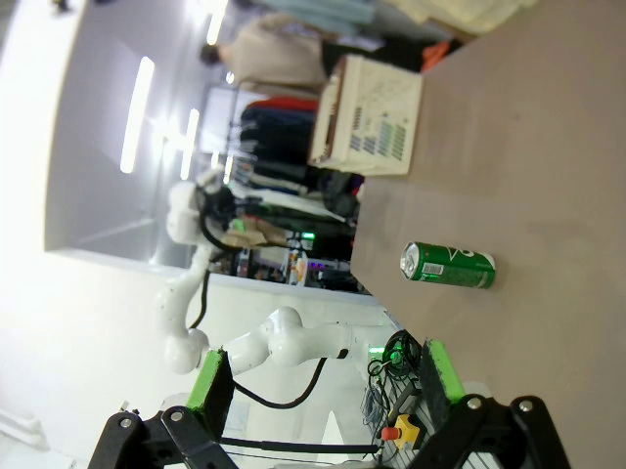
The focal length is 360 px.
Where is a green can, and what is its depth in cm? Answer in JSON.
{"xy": [424, 263], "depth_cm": 43.1}
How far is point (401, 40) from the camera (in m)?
1.877
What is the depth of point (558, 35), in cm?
33.3
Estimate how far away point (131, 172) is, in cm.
300.8
